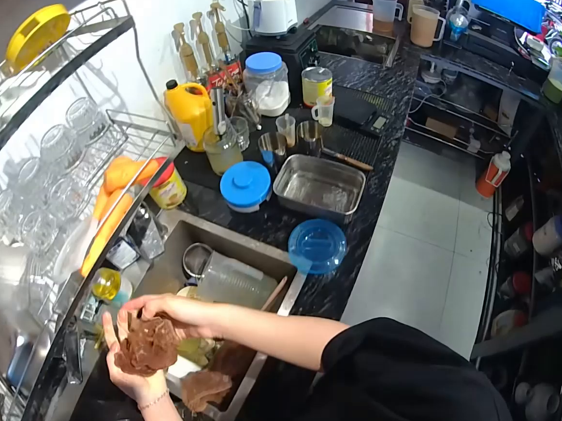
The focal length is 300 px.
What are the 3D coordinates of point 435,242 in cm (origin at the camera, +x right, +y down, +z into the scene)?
(93.3, 18.0, 161.1)

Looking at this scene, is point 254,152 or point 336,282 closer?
point 336,282

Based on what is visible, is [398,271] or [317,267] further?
[398,271]

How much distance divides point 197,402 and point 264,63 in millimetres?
943

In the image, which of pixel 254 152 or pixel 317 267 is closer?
pixel 317 267

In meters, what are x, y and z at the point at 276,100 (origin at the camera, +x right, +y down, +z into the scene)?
(-0.016, -0.371, 0.952)

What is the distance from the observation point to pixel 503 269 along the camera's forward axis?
4.568 ft

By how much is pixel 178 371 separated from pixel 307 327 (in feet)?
1.71

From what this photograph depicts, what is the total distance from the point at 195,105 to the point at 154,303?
0.61 m

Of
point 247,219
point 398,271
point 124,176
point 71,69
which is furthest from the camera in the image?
point 398,271

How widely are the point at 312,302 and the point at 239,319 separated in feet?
0.99

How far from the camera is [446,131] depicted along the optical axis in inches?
67.05

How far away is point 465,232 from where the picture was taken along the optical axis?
5.354 ft

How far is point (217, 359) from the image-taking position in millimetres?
693

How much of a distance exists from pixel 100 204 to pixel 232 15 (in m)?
0.87

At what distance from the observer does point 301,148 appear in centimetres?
82.3

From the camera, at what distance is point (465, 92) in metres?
1.58

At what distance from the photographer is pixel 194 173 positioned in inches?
34.85

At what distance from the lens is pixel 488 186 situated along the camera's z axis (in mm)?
1791

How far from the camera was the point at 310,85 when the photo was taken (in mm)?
938

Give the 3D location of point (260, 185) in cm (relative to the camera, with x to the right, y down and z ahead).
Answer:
(-5.3, -6.3, 75.3)

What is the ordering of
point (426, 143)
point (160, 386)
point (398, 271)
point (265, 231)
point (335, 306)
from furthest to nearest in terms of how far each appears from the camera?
point (426, 143) > point (398, 271) > point (265, 231) > point (335, 306) > point (160, 386)

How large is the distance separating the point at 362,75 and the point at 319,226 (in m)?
0.78
